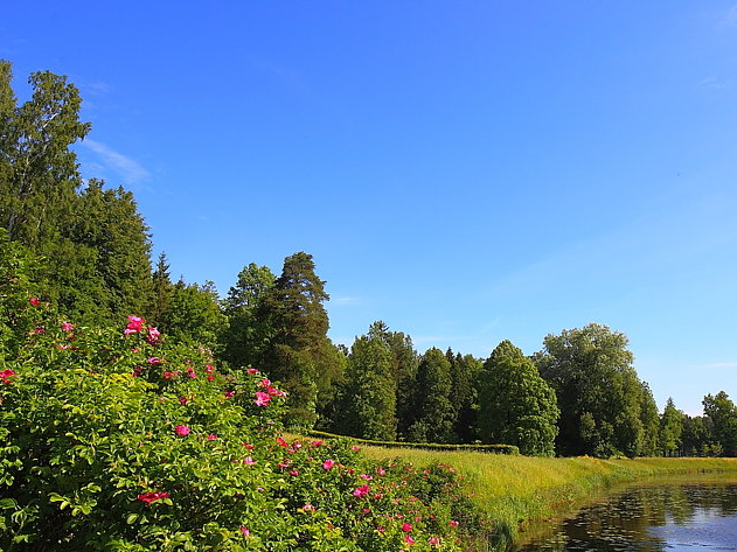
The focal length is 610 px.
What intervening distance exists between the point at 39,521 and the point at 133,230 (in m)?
42.1

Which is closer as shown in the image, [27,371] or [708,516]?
[27,371]

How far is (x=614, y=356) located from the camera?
68.2 m

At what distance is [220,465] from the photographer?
12.5ft

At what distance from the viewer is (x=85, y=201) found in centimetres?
3825

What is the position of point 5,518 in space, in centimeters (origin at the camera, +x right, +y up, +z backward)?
(-210, -142, -371)

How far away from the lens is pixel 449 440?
247 feet

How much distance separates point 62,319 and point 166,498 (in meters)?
4.10

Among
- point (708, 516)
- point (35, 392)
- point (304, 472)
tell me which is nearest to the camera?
point (35, 392)

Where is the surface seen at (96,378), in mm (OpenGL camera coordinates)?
(-1840, -706, -4304)

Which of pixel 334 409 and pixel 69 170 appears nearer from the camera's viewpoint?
pixel 69 170

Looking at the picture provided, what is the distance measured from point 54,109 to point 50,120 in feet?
2.44

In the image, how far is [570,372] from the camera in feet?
233

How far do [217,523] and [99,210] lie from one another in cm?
3992

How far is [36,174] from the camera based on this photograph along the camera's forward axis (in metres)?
33.6

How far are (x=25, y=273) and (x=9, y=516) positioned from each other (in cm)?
446

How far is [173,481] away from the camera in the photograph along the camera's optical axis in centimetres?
362

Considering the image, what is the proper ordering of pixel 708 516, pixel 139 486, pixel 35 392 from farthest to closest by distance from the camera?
1. pixel 708 516
2. pixel 35 392
3. pixel 139 486

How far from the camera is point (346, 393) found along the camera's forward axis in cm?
6900

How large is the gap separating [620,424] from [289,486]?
223ft

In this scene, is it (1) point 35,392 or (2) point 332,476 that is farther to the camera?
(2) point 332,476

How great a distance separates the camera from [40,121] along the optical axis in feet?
112

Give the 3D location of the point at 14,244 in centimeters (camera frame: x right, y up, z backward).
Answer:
(-387, 34, -701)
